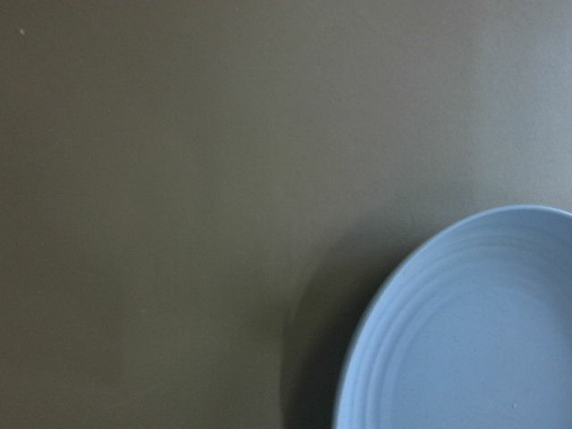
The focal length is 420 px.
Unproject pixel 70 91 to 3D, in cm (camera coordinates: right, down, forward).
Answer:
(-9.6, -5.5, 18.3)

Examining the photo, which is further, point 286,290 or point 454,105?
point 454,105

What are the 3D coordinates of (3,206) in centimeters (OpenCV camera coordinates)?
(-11.9, -0.4, 17.4)

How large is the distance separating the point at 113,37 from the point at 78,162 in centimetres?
5.9

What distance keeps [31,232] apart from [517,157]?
0.877 feet

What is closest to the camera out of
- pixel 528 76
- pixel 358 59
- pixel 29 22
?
pixel 29 22

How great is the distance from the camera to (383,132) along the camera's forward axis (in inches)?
9.09

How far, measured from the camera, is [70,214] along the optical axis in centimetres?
18.2

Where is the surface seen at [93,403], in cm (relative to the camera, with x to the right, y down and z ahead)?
(-8.5, 8.2, 18.3)

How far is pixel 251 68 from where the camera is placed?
0.694 feet

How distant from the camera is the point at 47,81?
18.1 cm

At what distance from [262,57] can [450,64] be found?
0.380 ft

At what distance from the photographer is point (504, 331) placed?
242mm

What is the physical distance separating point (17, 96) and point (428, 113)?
0.682ft

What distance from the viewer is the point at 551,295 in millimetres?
252

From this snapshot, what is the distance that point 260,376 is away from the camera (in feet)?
0.676

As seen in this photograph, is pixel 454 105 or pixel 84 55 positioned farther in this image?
pixel 454 105

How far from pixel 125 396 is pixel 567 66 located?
0.325 meters

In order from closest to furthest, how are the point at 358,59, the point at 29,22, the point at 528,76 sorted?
1. the point at 29,22
2. the point at 358,59
3. the point at 528,76

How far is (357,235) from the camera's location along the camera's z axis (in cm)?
22.4

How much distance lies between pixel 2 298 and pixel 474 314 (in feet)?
0.772

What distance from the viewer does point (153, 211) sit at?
19.4 cm
